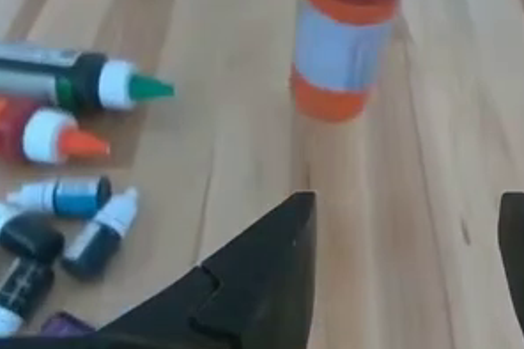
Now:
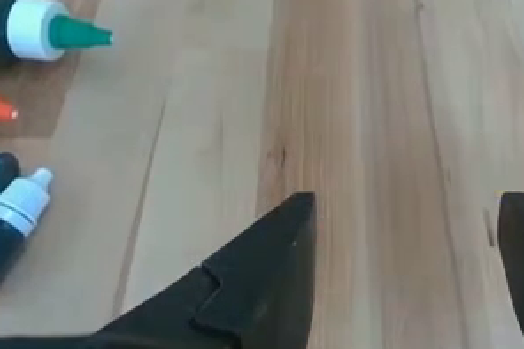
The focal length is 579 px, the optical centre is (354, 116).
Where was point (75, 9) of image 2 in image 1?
[141, 67]
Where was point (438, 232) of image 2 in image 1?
[425, 233]
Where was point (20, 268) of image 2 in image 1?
[117, 262]
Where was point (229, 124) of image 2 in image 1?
[265, 156]
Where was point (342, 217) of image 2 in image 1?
[354, 223]
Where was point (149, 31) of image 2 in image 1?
[199, 85]
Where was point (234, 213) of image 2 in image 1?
hidden
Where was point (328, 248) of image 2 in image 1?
[344, 246]
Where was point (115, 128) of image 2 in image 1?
[179, 159]
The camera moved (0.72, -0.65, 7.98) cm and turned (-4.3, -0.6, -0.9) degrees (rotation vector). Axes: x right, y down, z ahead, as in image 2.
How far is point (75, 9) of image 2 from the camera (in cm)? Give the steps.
Match in image 1: (141, 67)
Lens distortion: small
With the camera's turn undone = (141, 67) rotated by (4.3, 0.6, 0.9) degrees = (147, 20)
Parallax in x = 147 - 75 = 72 px
Pixels from centre = 147 - 354 = -207 px
Depth = (focal length × move right - pixels from centre × move ahead) / parallax = (579 × 0.72 - (-207) × 7.98) / 72 = (416.88 - (-1651.86)) / 72 = 2068.74 / 72 = 28.7 cm
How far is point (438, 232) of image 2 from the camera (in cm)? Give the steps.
Match in image 1: (425, 233)
Lens distortion: small
With the camera's turn undone = (425, 233) rotated by (4.3, 0.6, 0.9) degrees = (429, 190)
Parallax in y = 190 - 232 = -42 px
Pixels from centre = 190 - 116 = 74 px
Depth = (focal length × move down - pixels from centre × move ahead) / parallax = (579 × (-0.65) - 74 × 7.98) / (-42) = (-376.35 - 590.52) / (-42) = -966.87 / (-42) = 23.0 cm
